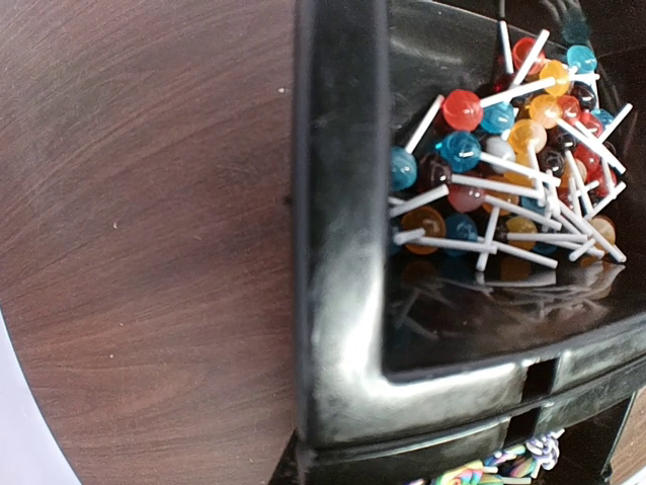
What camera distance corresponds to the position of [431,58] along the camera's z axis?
0.12 meters

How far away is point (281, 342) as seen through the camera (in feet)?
0.62

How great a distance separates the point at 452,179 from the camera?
0.11 metres

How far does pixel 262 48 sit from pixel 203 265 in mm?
135

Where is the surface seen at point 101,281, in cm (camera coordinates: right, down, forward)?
(-14.4, 2.4, 18.9)

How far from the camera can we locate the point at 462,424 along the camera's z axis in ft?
0.15

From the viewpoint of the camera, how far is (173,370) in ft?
0.62

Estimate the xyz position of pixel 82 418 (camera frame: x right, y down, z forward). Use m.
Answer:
(-0.186, 0.133, 0.193)

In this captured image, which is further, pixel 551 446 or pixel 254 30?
pixel 254 30

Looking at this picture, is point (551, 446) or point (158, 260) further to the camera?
point (158, 260)

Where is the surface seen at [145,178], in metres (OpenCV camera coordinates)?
(-0.108, -0.039, 0.186)

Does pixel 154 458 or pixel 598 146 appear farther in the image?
pixel 154 458

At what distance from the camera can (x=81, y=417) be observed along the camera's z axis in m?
0.19

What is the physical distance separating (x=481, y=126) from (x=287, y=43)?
0.13m

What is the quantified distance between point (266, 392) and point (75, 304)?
145 millimetres

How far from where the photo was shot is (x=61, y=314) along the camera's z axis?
0.625 feet

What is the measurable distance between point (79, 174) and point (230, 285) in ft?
0.43

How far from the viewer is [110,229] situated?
188 millimetres

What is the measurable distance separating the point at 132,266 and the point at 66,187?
0.08 metres

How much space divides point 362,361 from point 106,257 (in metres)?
0.21

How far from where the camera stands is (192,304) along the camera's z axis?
7.40 inches
